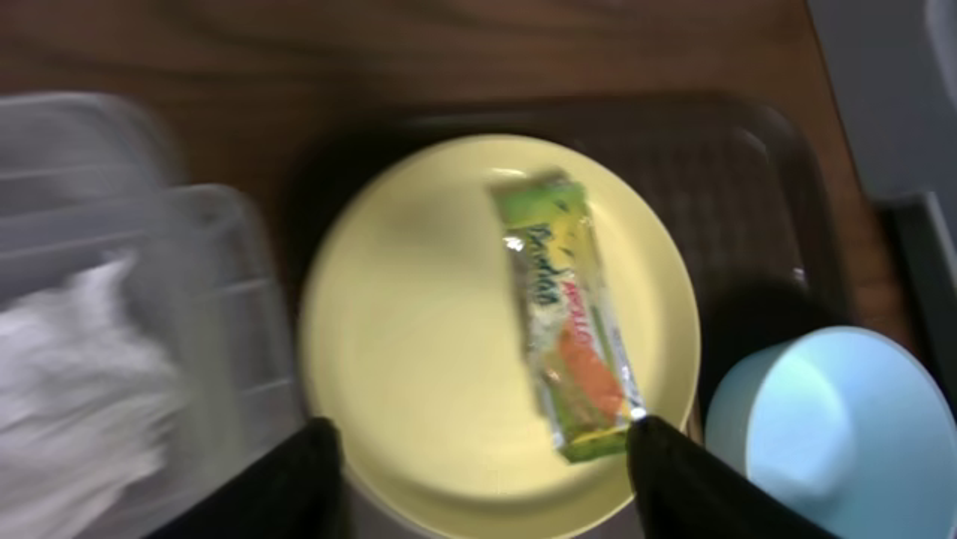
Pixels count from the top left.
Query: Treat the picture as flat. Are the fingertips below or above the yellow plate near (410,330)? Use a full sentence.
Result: The fingertips appear below the yellow plate near (410,330) in the picture.
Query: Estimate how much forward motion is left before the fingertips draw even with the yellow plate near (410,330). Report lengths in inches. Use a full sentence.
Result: In the pointing direction, the distance still to close between the jaws and the yellow plate near (410,330) is 4.9 in.
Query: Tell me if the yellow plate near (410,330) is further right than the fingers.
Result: no
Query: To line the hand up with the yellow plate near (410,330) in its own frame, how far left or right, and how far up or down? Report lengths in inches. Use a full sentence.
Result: Move the gripper 1.3 in to the left and 2.1 in down.
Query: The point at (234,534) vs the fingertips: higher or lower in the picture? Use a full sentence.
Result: In the picture, the point at (234,534) appears lower than the fingertips.
